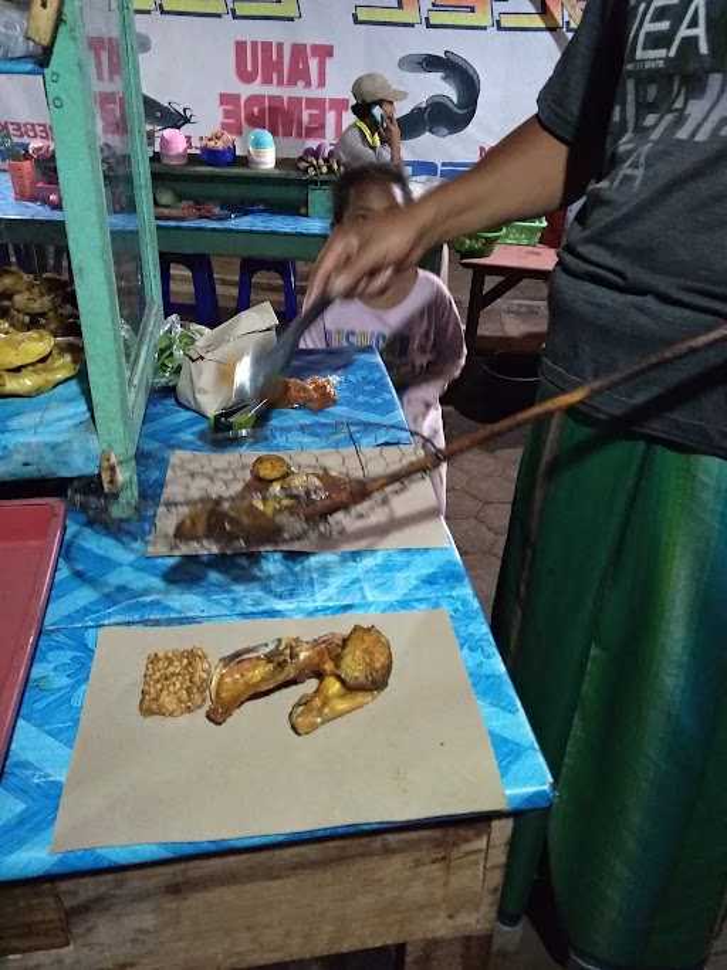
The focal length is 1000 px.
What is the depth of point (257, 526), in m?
0.950
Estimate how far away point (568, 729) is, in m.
0.941
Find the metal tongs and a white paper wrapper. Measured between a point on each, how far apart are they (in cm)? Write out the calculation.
Metal tongs: at (261, 377), depth ≈ 108.1 cm
White paper wrapper: at (223, 360), depth ≈ 116.8 cm
Offset across the image ≈ 6.1 cm
Depth offset = 116.8 - 108.1 = 8.7 cm
Straight-line distance = √(offset across the image² + depth offset²) = √(6.1² + 8.7²) = 10.6 cm
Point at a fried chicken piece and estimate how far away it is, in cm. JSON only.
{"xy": [269, 671], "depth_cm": 80.2}
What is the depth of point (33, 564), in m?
0.890
